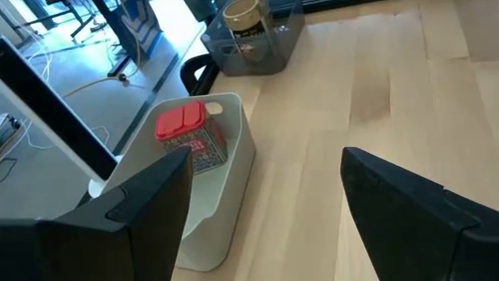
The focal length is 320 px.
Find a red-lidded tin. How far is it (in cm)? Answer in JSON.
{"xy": [187, 127], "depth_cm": 38.7}
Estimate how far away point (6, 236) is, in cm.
3.5
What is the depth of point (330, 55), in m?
0.52
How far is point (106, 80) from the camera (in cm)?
287.7
